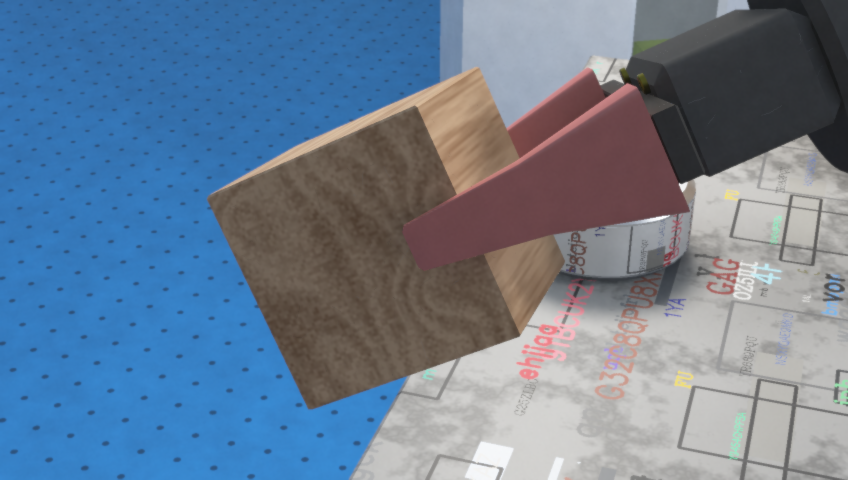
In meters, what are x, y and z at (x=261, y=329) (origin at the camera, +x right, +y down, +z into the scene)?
(-0.271, 0.149, 2.175)

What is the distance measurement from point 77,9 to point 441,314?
133.41 inches

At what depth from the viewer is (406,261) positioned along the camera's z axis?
0.970 ft

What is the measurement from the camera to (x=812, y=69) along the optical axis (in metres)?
0.286

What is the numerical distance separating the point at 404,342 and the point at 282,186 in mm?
46

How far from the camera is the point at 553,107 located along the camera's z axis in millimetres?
354

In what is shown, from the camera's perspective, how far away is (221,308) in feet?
7.315

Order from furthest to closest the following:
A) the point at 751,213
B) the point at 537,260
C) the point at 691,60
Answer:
the point at 751,213 → the point at 537,260 → the point at 691,60

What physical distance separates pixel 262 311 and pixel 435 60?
2.920 m

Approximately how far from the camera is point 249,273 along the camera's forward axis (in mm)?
308

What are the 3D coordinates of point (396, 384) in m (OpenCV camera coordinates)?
(-0.043, 0.226, 2.043)

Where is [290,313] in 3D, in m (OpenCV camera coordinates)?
(-0.031, 0.017, 0.308)

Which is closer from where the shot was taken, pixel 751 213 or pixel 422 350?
pixel 422 350

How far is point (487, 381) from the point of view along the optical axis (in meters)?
0.519

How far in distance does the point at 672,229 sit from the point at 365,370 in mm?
301

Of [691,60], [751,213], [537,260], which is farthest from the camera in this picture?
[751,213]

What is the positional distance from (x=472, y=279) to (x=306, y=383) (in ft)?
0.165

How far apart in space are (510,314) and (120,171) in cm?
247.0

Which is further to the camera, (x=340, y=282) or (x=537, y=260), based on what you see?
(x=537, y=260)

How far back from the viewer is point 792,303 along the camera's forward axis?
1.868ft

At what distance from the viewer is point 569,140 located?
0.272 metres

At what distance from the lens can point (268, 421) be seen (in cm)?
196.2
